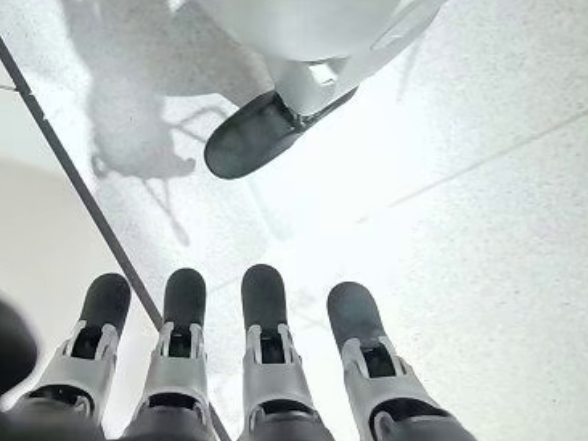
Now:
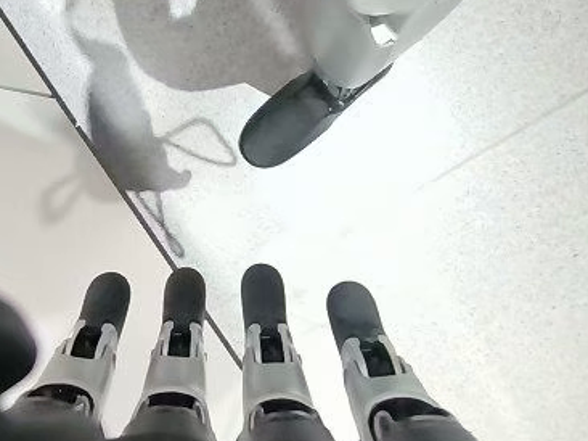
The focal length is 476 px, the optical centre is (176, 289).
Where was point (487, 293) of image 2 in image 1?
[431, 321]
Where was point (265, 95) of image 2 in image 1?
[234, 106]
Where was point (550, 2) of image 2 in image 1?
[514, 44]
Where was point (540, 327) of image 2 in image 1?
[479, 358]
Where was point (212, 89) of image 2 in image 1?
[181, 96]
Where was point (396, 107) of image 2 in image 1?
[358, 132]
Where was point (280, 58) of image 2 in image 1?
[249, 72]
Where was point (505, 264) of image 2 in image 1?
[450, 295]
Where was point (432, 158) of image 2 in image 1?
[389, 185]
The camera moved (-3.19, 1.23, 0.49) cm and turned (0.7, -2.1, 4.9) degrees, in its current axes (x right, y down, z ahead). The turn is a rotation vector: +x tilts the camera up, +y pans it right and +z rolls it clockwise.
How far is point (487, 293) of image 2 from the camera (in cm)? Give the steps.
Match in image 1: (431, 321)
Lens distortion: small
Corrected for the turn = (431, 321) rotated by (-0.7, 2.1, -4.9) degrees = (456, 304)
Parallax in x = 456 − 487 = -31 px
Pixels from centre = 456 − 176 = 280 px
Depth = (focal length × move right − pixels from centre × move ahead) ÷ parallax = (476 × (-3.19) − 280 × 0.49) ÷ (-31) = (-1518.44 − 137.2) ÷ (-31) = -1655.64 ÷ (-31) = 53.4 cm
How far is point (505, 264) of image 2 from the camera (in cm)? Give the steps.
Match in image 1: (450, 295)
Lens distortion: small
Corrected for the turn = (450, 295) rotated by (-0.7, 2.1, -4.9) degrees = (473, 276)
Parallax in x = 473 − 505 = -32 px
Pixels from centre = 473 − 176 = 297 px
Depth = (focal length × move right − pixels from centre × move ahead) ÷ parallax = (476 × (-3.19) − 297 × 0.49) ÷ (-32) = (-1518.44 − 145.53) ÷ (-32) = -1663.97 ÷ (-32) = 52.0 cm
